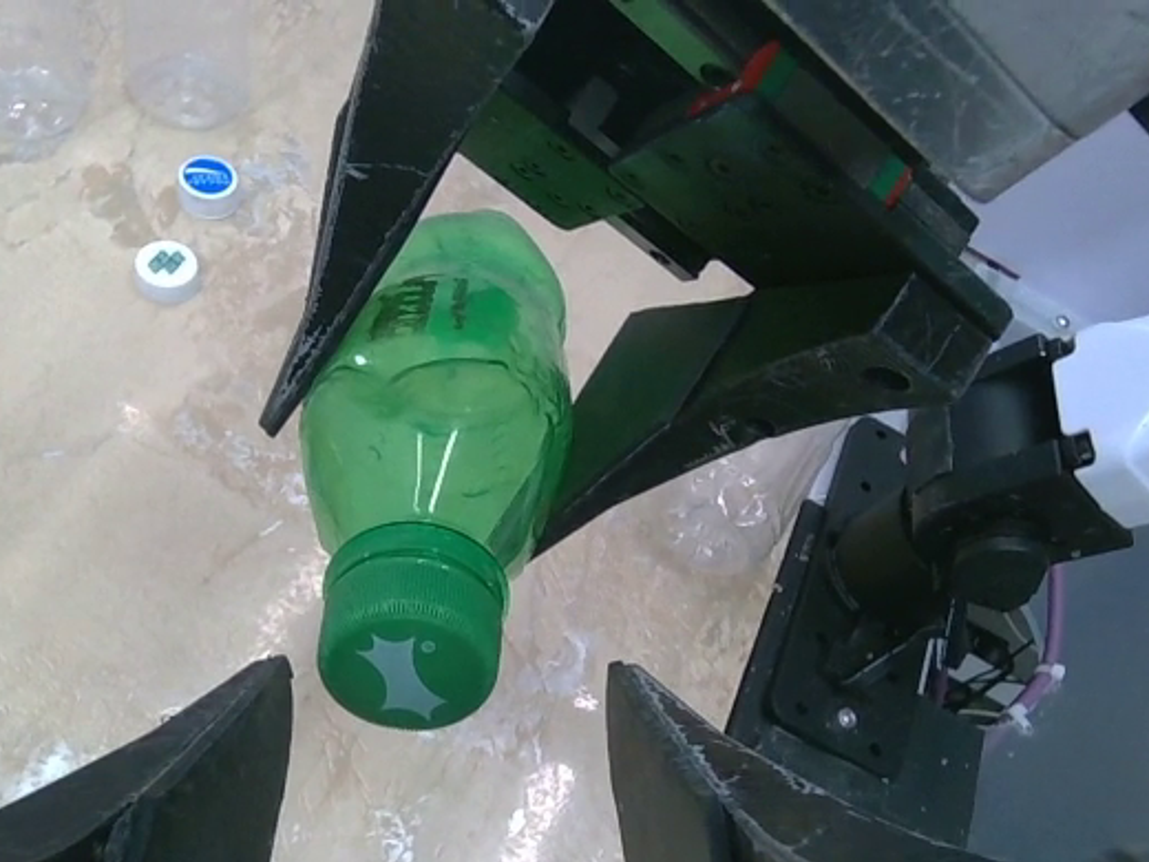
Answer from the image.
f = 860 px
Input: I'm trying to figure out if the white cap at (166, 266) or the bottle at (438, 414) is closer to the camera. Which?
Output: the bottle
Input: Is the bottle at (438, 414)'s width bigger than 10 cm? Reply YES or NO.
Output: NO
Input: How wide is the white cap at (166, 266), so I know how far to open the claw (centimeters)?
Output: ~3.0 cm
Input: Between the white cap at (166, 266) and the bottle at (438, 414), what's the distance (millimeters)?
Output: ~313 mm
